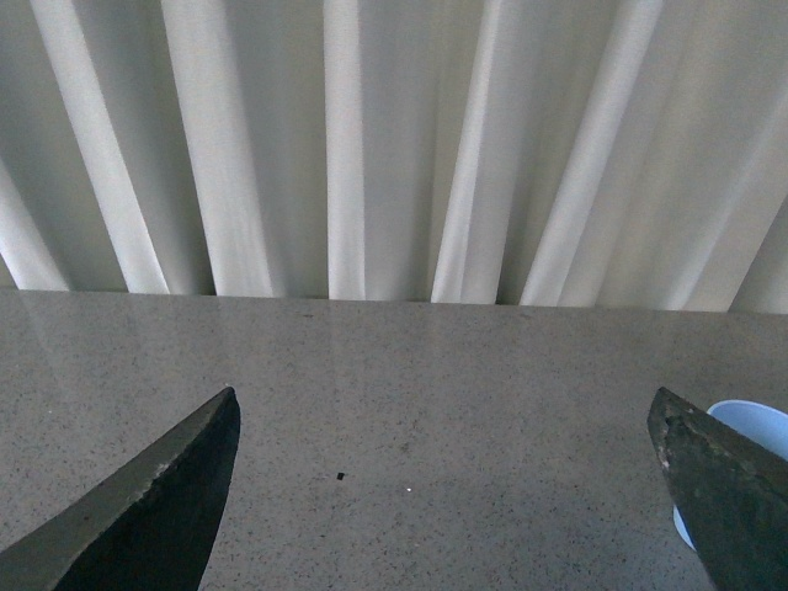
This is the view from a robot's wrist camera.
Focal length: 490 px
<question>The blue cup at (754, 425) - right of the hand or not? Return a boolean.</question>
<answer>true</answer>
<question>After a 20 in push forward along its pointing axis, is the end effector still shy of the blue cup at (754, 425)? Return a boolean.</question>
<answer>false</answer>
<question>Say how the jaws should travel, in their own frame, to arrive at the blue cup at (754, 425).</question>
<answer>9.8 in to the right, 7.1 in down, 7.1 in forward</answer>
